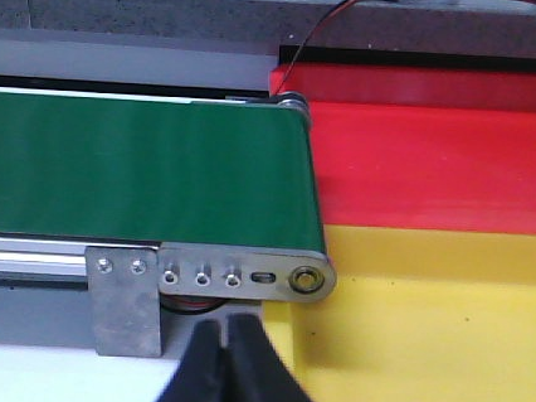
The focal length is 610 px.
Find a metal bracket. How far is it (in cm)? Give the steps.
Pixel: (122, 274)
Edges: (90, 302), (158, 299)
Span in the image = sqrt((158 - 90)^2 + (302 - 299)^2) = 68 px
True span: about 3.4 cm
Distance = focal length * true span / span in the image = 610 * 3.4 / 68 = 30.5 cm
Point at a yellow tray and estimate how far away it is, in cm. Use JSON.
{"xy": [464, 356], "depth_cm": 31.9}
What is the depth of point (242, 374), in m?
0.091
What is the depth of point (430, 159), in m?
0.488
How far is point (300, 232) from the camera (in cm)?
29.3
